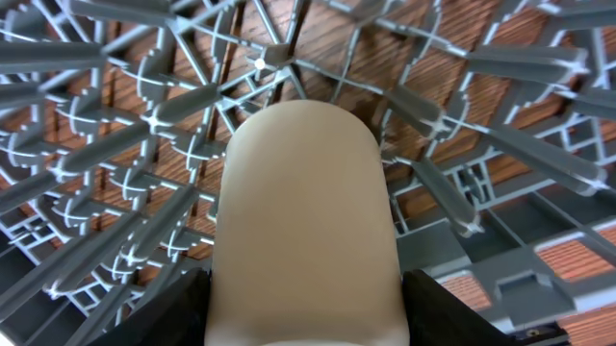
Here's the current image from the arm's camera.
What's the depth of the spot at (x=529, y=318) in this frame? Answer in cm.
That's 15.3 cm.
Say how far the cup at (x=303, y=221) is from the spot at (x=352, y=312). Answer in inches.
I'd say 1.0 in.
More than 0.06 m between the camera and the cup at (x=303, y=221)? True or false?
True.
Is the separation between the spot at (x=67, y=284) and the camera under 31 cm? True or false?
True.
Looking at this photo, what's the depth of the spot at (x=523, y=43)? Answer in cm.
Around 18.7 cm.
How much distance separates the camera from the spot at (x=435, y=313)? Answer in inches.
Somewhere near 2.9 in.
